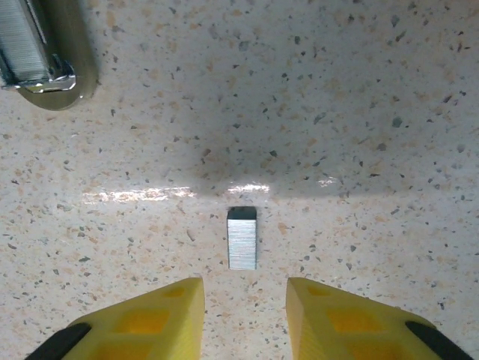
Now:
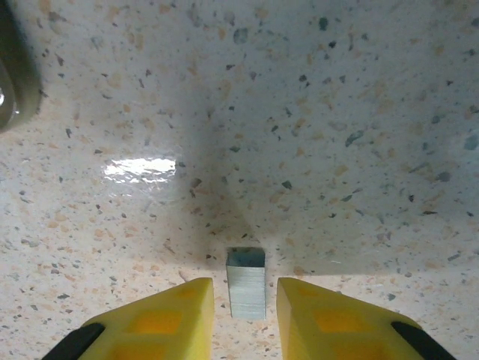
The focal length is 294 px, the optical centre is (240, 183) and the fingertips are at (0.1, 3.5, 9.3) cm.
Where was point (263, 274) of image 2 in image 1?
[255, 230]
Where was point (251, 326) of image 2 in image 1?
[244, 281]
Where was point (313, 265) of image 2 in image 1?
[293, 222]
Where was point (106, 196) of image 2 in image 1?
[135, 164]
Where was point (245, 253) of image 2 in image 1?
[241, 212]
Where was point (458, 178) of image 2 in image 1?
[391, 148]
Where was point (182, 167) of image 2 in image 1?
[196, 140]
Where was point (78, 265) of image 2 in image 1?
[103, 227]
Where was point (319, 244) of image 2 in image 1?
[297, 203]
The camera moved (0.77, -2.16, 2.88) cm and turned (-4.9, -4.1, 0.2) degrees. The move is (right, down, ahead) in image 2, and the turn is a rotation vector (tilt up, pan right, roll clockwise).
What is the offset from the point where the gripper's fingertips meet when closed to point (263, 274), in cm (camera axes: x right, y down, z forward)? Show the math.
Same point in image 1: (255, 230)
Lens distortion: small
With the camera's turn undone = (255, 230) rotated by (4.9, 4.1, -0.2) degrees = (276, 205)
Disparity in y = 205 - 274 = -69 px
Pixels from centre = 205 - 183 = 22 px
Depth = (focal length × move down - pixels from centre × move ahead) / disparity = (294 × (-2.16) - 22 × 2.88) / (-69) = (-635.04 - 63.36) / (-69) = -698.4 / (-69) = 10.1 cm
Right of the camera = (x - centre x) × depth / focal length = (263 - 240) × 10.1 / 294 = 0.8 cm
Down from the camera = (y - centre y) × depth / focal length = (274 - 183) × 10.1 / 294 = 3.1 cm
From the fingertips = (right, down, depth) - fingertips = (0.8, 3.1, 10.1) - (0.1, 3.5, 9.3) = (0.7, -0.4, 0.8) cm
Between the fingers? maybe
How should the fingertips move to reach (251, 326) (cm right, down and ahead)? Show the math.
Same point in image 1: (244, 281)
Lens distortion: small
With the camera's turn undone = (244, 281) rotated by (4.9, 4.1, -0.2) degrees = (265, 254)
Disparity in y = 254 - 326 = -72 px
Pixels from centre = 254 - 183 = 71 px
Depth = (focal length × move down - pixels from centre × move ahead) / disparity = (294 × (-2.16) - 71 × 2.88) / (-72) = (-635.04 - 204.48) / (-72) = -839.52 / (-72) = 11.7 cm
Right of the camera = (x - centre x) × depth / focal length = (251 - 240) × 11.7 / 294 = 0.4 cm
Down from the camera = (y - centre y) × depth / focal length = (326 - 183) × 11.7 / 294 = 5.7 cm
From the fingertips = (right, down, depth) - fingertips = (0.4, 5.7, 11.7) - (0.1, 3.5, 9.3) = (0.3, 2.2, 2.4) cm
Between the fingers? no
